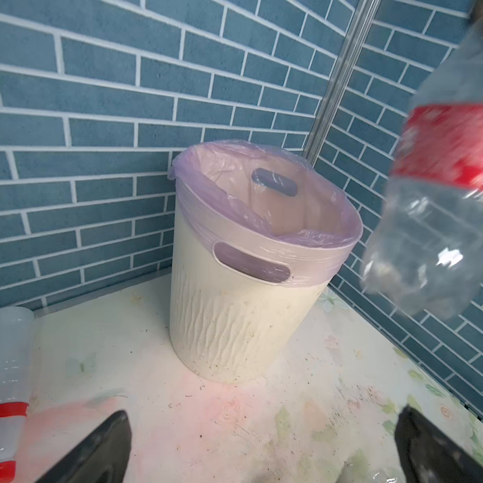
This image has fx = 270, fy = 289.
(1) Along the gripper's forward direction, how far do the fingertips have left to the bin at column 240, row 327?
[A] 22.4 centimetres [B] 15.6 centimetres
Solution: A
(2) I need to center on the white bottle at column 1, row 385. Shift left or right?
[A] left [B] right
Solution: A
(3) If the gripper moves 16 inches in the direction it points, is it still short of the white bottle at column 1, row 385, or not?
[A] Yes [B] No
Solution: B
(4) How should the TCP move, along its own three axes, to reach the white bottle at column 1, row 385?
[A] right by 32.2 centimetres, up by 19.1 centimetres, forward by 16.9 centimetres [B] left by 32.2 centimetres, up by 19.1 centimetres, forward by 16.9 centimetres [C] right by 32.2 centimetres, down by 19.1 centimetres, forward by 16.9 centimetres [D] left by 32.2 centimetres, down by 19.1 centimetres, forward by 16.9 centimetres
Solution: D
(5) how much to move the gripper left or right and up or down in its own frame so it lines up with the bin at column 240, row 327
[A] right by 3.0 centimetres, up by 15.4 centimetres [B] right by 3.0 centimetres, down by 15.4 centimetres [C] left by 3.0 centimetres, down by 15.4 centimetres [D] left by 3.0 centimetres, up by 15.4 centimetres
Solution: C
